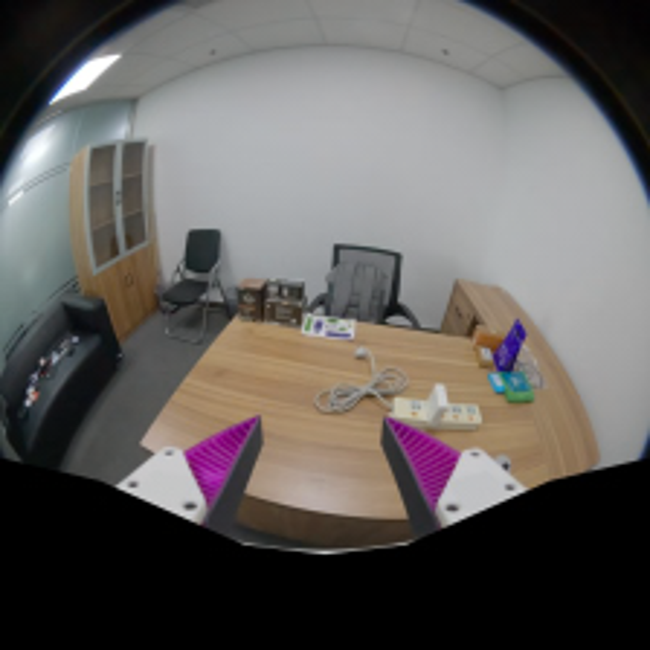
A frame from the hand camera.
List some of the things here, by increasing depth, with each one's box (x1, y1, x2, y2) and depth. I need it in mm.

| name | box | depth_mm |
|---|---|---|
| white power strip | [116, 447, 206, 522] | 68 |
| white power strip | [435, 450, 525, 528] | 69 |
| black office chair | [380, 418, 461, 540] | 98 |
| white power strip | [389, 383, 482, 429] | 542 |
| green box | [502, 371, 534, 403] | 662 |
| blue box | [488, 371, 505, 395] | 723 |
| brown cardboard box | [476, 345, 493, 369] | 799 |
| brown cardboard box | [473, 325, 505, 351] | 864 |
| brown cardboard box | [267, 279, 305, 302] | 866 |
| brown cardboard box | [238, 279, 267, 322] | 879 |
| brown cardboard box | [264, 299, 308, 328] | 904 |
| gray backpack | [325, 261, 389, 322] | 1343 |
| wooden cabinet | [441, 281, 482, 337] | 1411 |
| black office chair | [308, 244, 421, 328] | 1425 |
| black office chair | [160, 229, 232, 342] | 2004 |

